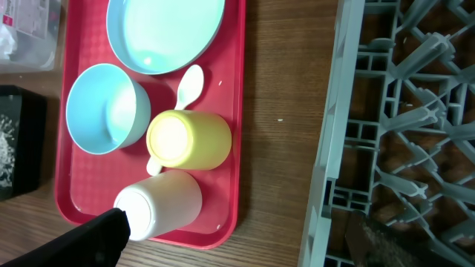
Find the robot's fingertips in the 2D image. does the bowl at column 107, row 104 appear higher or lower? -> Higher
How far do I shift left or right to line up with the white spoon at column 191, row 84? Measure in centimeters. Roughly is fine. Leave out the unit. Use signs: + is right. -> -6
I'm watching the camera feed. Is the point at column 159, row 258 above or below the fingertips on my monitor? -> Below
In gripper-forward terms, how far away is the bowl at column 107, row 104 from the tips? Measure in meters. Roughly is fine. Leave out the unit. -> 0.27
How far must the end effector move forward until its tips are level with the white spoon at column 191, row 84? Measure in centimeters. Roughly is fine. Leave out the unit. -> 23
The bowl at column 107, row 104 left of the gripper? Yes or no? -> Yes
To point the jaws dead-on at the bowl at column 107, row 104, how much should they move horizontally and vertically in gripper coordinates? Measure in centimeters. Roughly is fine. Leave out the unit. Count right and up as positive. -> [-19, -4]
